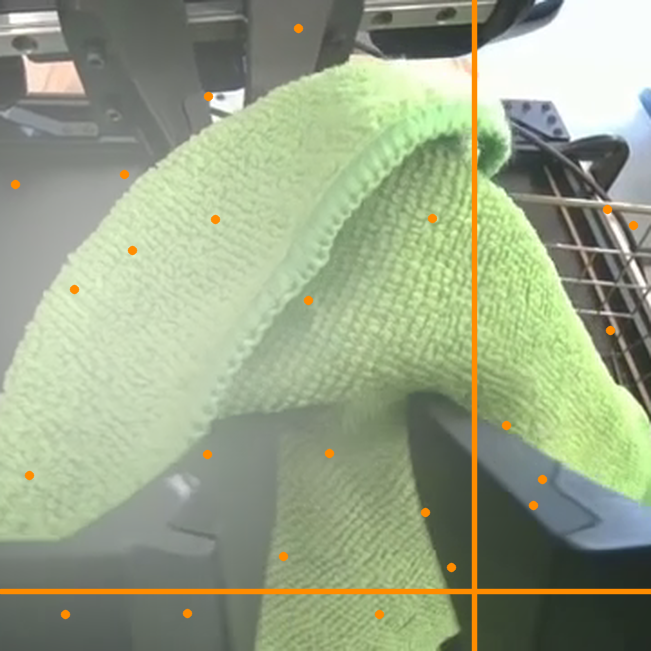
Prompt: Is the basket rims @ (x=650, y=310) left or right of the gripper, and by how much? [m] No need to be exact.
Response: 0.26 m to the right.

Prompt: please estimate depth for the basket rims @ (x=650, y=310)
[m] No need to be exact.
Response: 0.46 m.

